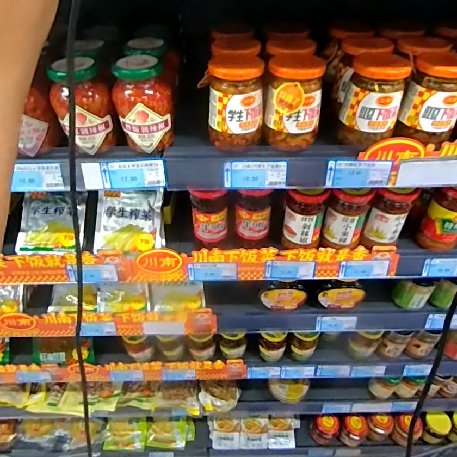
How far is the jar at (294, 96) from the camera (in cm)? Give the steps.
Edge pixels: (297, 53), (288, 150)
Real size ≈ 12.2 cm
Size in pixels = √((297 − 288)² + (150 − 53)²) = 97 px
Focal length ≈ 350 px
Depth = focal length × real size / size in pixels = 350 × 12.2 / 97 = 44.0 cm
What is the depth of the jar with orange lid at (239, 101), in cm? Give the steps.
Edge pixels: (236, 55), (236, 148)
Real size ≈ 11.8 cm
Size in pixels = 148 − 55 = 93 px
Depth = focal length × real size / size in pixels = 350 × 11.8 / 93 = 44.4 cm
